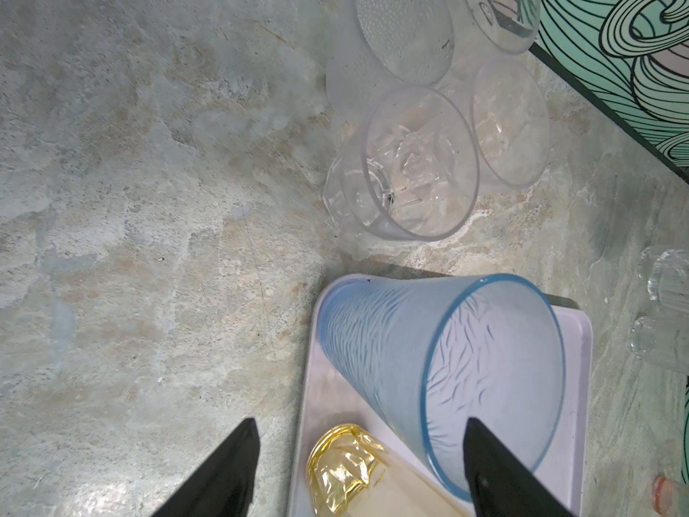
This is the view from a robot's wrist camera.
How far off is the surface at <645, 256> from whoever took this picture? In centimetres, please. 44.3 centimetres.
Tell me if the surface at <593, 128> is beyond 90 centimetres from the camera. Nope.
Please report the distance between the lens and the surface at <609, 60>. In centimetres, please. 38.4 centimetres.
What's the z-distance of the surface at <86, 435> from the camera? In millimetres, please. 175 millimetres.
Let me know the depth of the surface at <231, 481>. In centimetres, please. 7.4 centimetres.
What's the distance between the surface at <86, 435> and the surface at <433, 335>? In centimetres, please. 20.7 centimetres.
